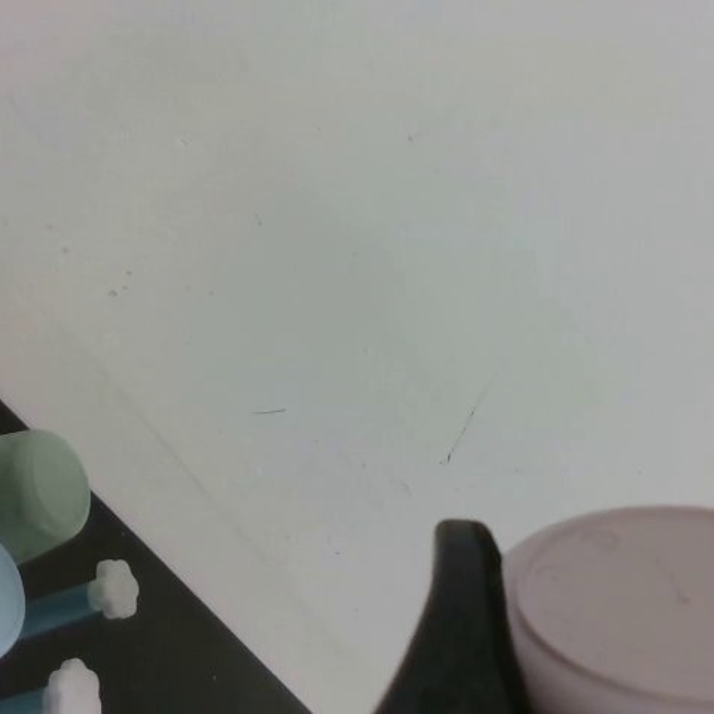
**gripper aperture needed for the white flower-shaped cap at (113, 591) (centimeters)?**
about 2.1 centimeters

